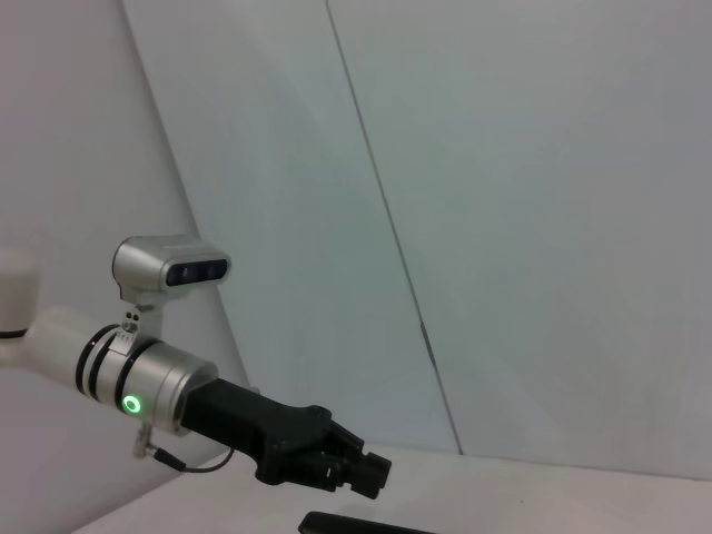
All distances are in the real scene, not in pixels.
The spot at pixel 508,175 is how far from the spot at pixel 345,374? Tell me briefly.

roughly 15.5 in

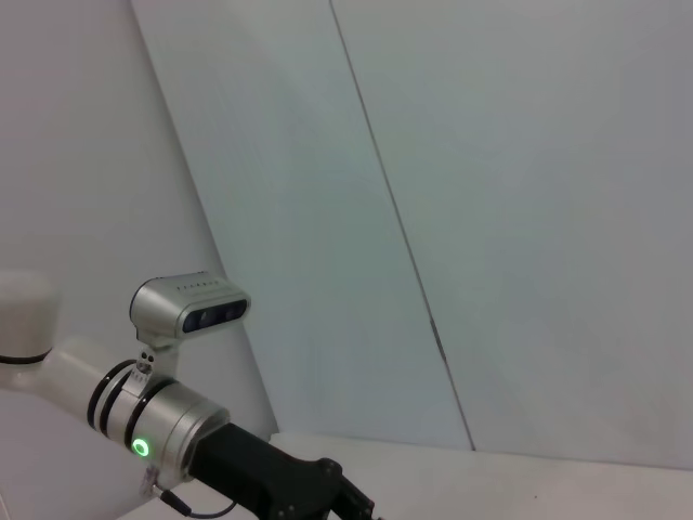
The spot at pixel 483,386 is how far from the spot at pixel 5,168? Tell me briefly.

roughly 27.7 in

